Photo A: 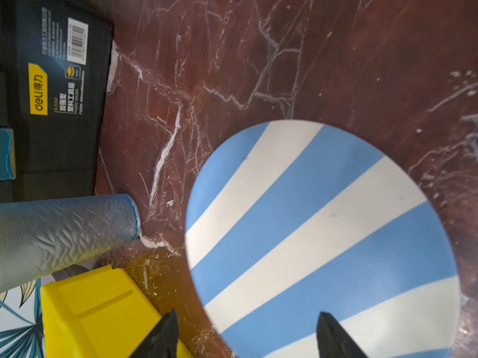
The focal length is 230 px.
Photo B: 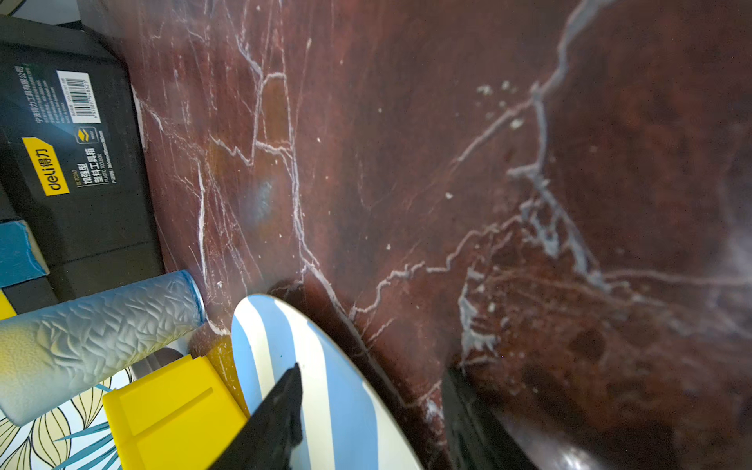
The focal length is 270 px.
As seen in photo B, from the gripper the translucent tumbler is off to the left.
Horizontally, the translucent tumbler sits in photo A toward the left.
